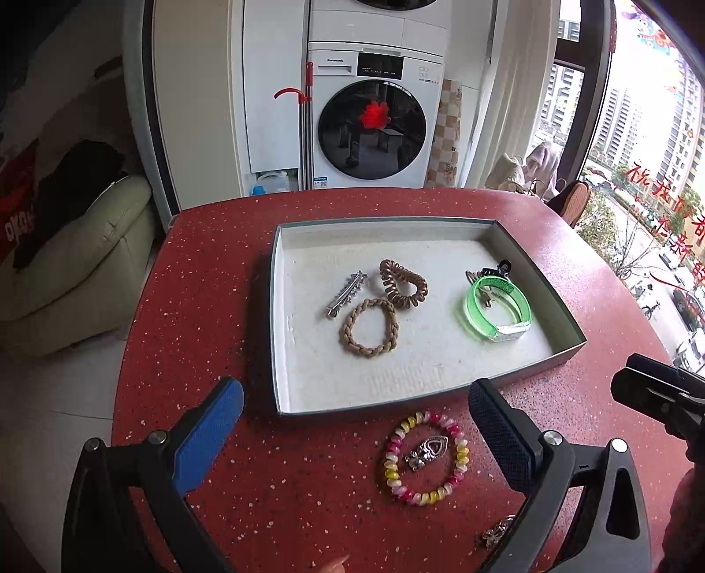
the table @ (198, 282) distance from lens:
271 mm
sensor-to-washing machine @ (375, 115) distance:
974 mm
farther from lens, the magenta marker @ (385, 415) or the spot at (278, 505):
magenta marker not visible
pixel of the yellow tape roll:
not in view
